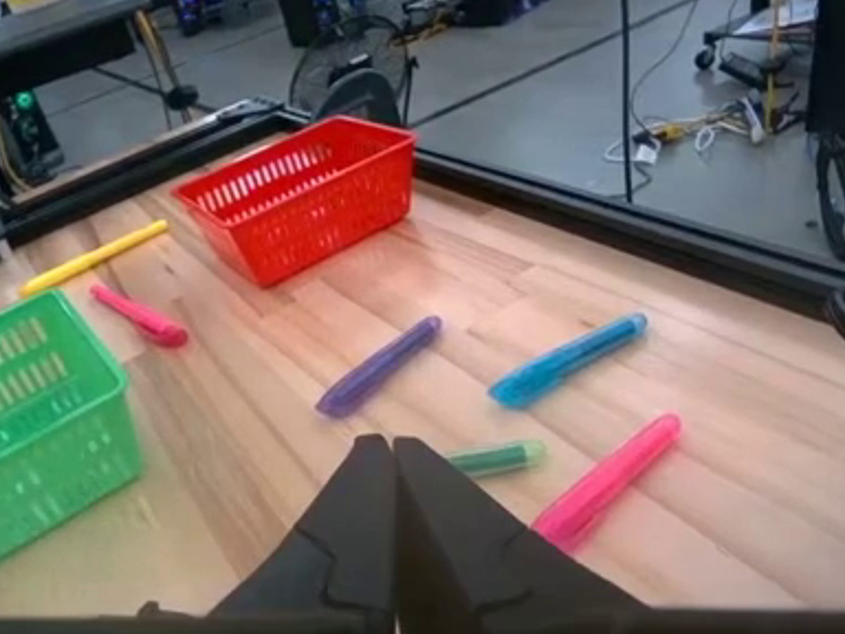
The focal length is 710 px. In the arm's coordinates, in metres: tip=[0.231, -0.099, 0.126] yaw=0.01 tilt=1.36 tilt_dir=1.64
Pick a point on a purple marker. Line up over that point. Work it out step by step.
Purple marker: pixel (344, 397)
Where the gripper would land: below the picture
Offset right in the picture ≈ -0.035 m
Offset up in the picture ≈ 0.204 m
Picture right, in the arm's axes = (cos(yaw), sin(yaw)) = (cos(0.01), sin(0.01)) = (1.000, 0.010)
Picture up, in the arm's axes = (-sin(yaw), cos(yaw)) = (-0.010, 1.000)
Move = offset right * picture right + offset up * picture up = -0.035 * (1.000, 0.010) + 0.204 * (-0.010, 1.000) = (-0.037, 0.204) m
Target = tip + move = (0.231, -0.099) + (-0.037, 0.204) = (0.194, 0.105) m
Distance to move = sqrt((-0.037)^2 + 0.204^2) = 0.207 m
Lined up already (within 0.02 m)? 0.207 >= 0.02, so no
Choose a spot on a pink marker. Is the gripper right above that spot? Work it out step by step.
Pink marker: pixel (564, 522)
Where the gripper would land: below the picture
Offset right in the picture ≈ 0.045 m
Offset up in the picture ≈ 0.102 m
Picture right, in the arm's axes = (cos(yaw), sin(yaw)) = (cos(0.01), sin(0.01)) = (1.000, 0.010)
Picture up, in the arm's axes = (-sin(yaw), cos(yaw)) = (-0.010, 1.000)
Move = offset right * picture right + offset up * picture up = 0.045 * (1.000, 0.010) + 0.102 * (-0.010, 1.000) = (0.044, 0.102) m
Target = tip + move = (0.231, -0.099) + (0.044, 0.102) = (0.275, 0.003) m
Distance to move = sqrt(0.044^2 + 0.102^2) = 0.111 m
Lined up (within 0.02 m)? 0.111 >= 0.02, so no
